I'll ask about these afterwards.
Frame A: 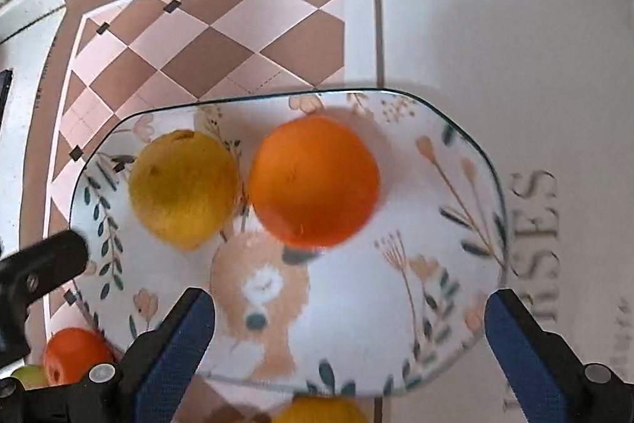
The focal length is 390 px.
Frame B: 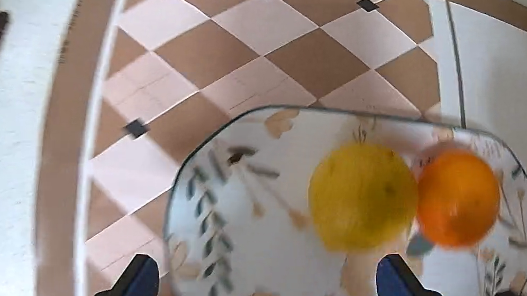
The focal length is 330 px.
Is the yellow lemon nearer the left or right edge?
right
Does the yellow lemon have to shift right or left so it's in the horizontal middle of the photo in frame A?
right
